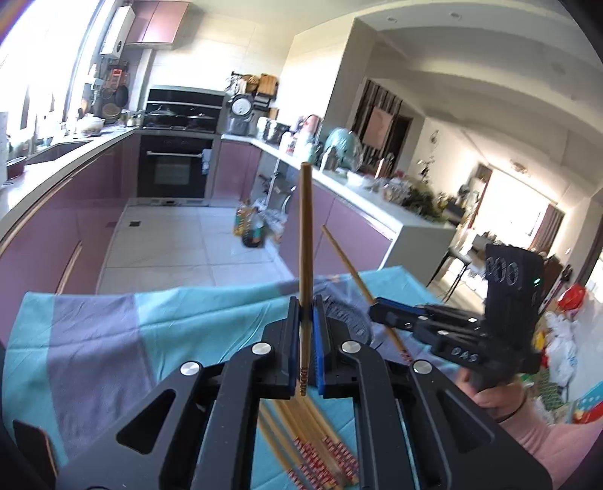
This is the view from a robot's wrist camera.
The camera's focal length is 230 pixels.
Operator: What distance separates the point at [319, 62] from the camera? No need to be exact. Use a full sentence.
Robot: From the viewpoint of this photo, the point at [319, 62] is 67in away.
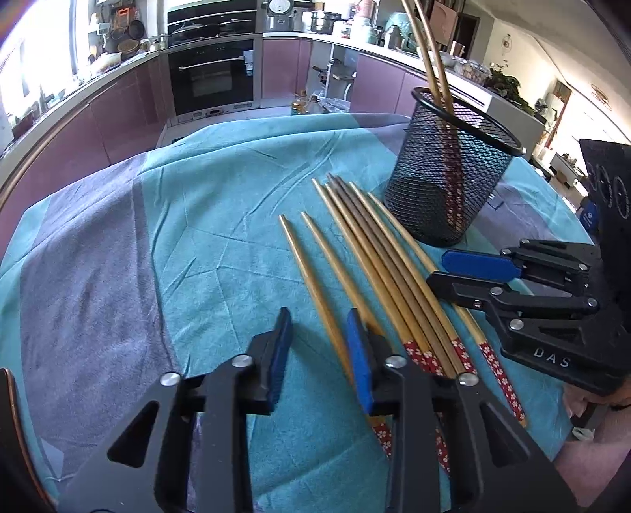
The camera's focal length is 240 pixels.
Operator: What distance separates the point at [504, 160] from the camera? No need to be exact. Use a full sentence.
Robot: From the viewpoint of this photo, the point at [504, 160] is 4in away.
